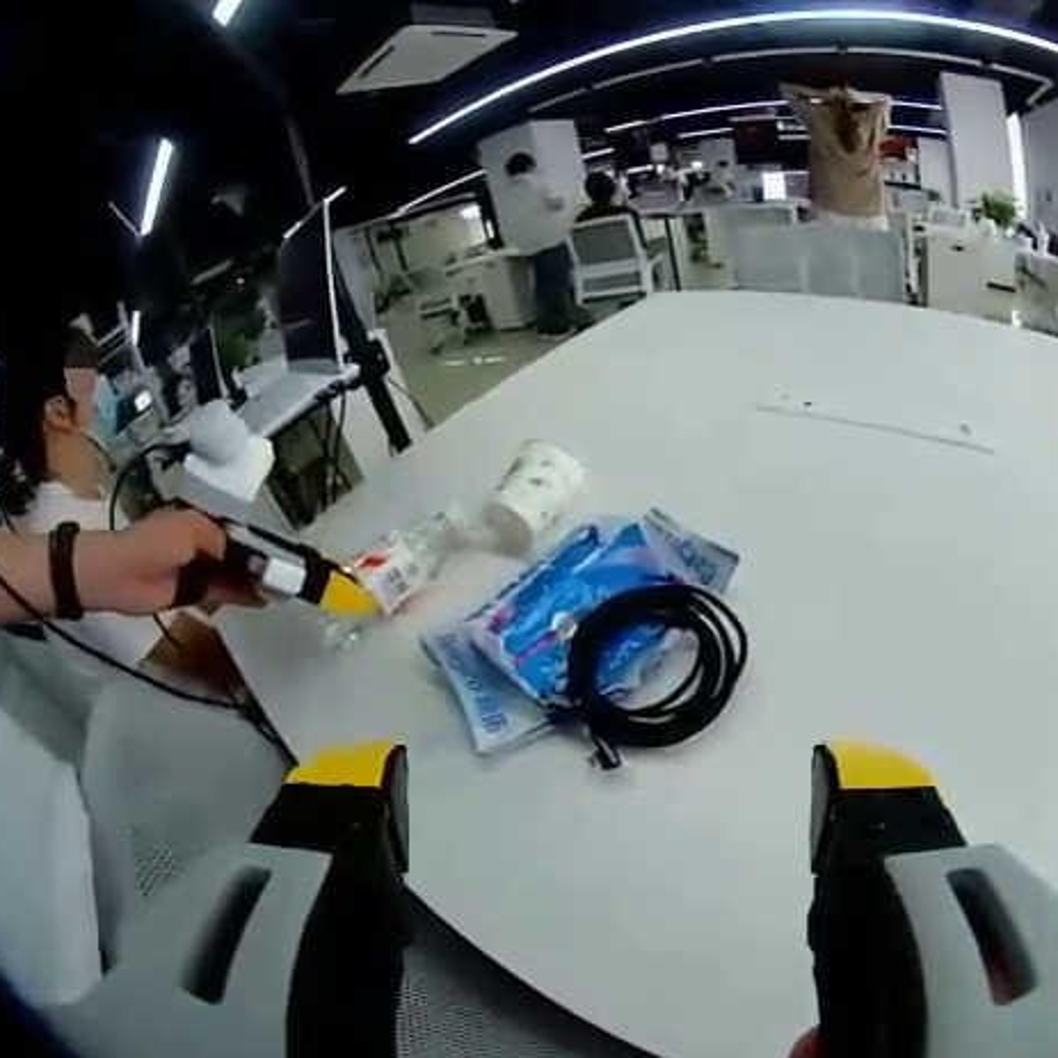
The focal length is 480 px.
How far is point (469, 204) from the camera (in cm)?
448.7
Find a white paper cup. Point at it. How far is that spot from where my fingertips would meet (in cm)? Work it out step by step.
Where the fingertips would meet: at (635, 731), depth ≈ 12.8 cm
White paper cup: at (540, 481), depth ≈ 41.1 cm
Forward = object depth - fingertip depth = 41.1 - 12.8 = 28.3 cm
Right of the fingertips ≈ -5.8 cm
Down from the fingertips ≈ -10.2 cm
Distance = sqrt(forward^2 + right^2 + down^2) = sqrt(28.3^2 + (-5.8)^2 + (-10.2)^2) = 30.6 cm
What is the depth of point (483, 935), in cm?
18.4
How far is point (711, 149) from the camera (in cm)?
350.2
